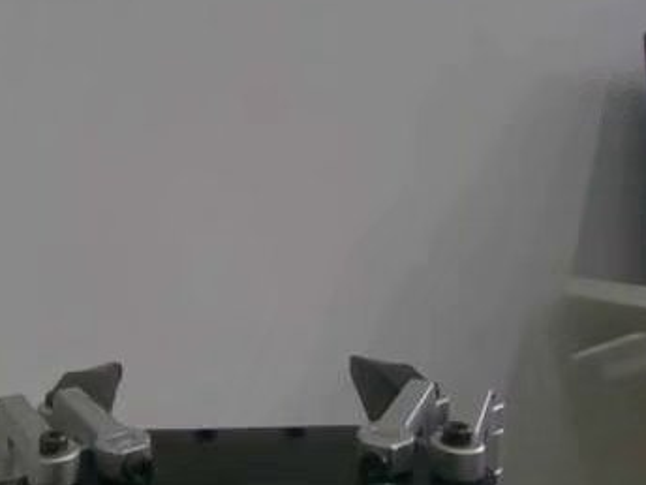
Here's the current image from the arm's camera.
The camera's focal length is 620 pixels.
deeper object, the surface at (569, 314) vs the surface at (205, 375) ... surface at (569, 314)
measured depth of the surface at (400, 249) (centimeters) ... 65
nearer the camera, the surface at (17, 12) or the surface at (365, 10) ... surface at (17, 12)
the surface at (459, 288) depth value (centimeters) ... 68
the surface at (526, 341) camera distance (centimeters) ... 71
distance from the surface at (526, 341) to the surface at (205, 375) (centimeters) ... 36
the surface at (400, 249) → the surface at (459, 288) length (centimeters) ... 8
